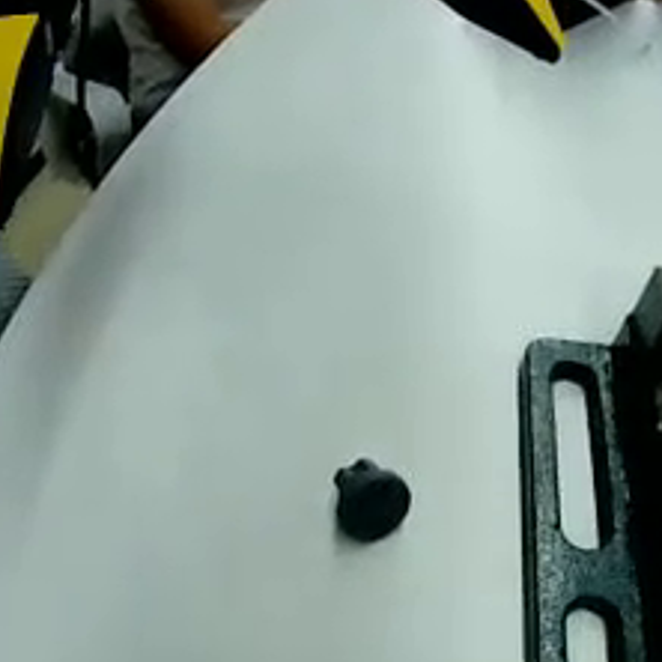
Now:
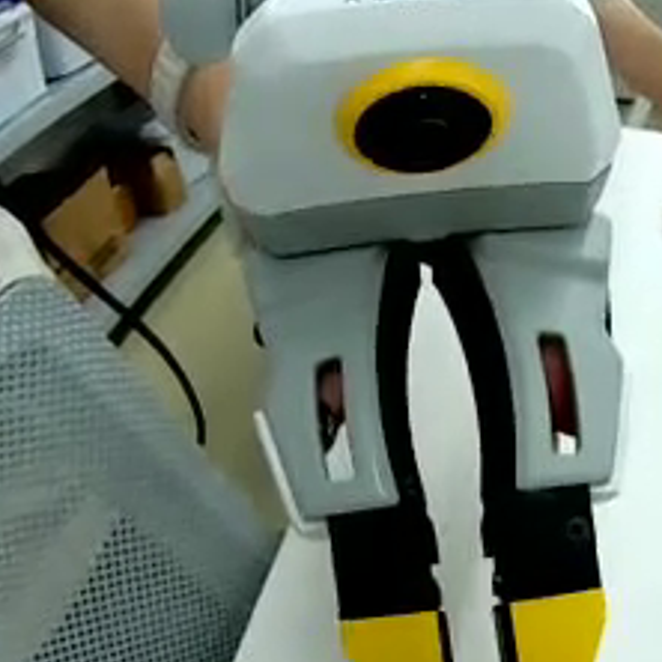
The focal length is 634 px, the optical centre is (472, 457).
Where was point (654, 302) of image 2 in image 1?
[449, 68]
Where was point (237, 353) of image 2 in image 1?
hidden
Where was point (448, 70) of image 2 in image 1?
out of view
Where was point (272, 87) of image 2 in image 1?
moved
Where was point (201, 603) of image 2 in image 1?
out of view
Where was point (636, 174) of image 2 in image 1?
out of view
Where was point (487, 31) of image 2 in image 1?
out of view
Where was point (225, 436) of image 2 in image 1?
hidden
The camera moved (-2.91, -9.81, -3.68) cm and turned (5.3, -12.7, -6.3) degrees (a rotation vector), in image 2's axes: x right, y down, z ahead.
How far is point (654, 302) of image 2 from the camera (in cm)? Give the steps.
In image 1: (449, 68)
Lens distortion: too large to triangulate
Depth by eye ≈ 36.8 cm
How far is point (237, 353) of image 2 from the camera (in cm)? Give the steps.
In image 1: hidden, so can't triangulate
Depth by eye ≈ 149.1 cm
